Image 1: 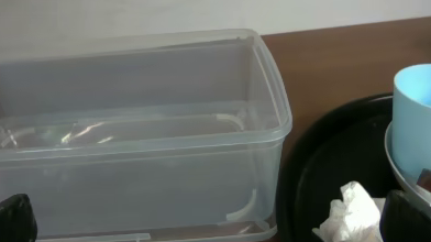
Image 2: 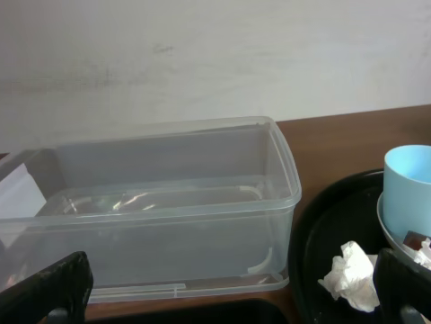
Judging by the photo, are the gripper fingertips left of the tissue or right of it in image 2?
Left

